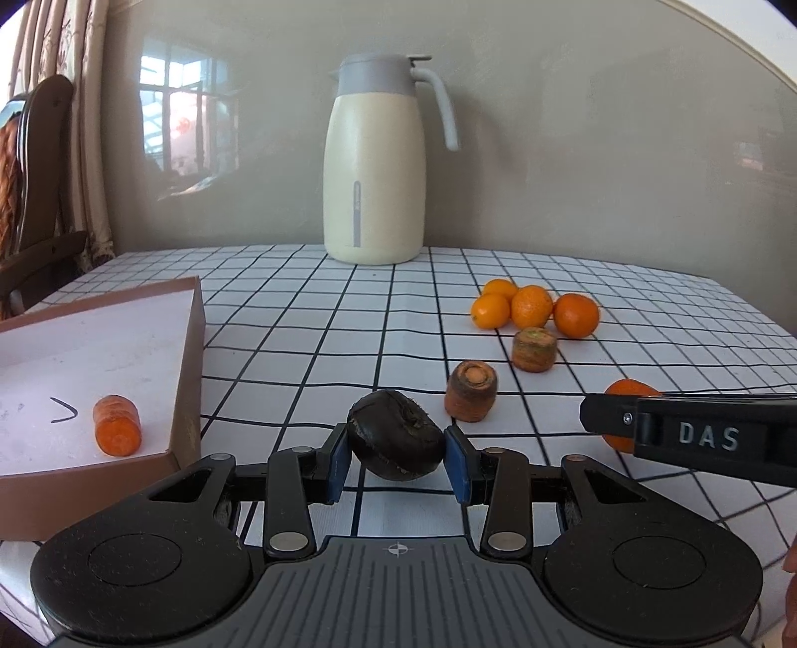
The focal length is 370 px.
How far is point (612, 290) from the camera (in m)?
0.414
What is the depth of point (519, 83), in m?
0.443
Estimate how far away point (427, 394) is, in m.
0.228
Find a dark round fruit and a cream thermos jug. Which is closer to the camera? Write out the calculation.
Dark round fruit: at (394, 437), depth ≈ 12.9 cm
Cream thermos jug: at (374, 154), depth ≈ 38.7 cm
Comparison: 12.9 < 38.7
Answer: dark round fruit
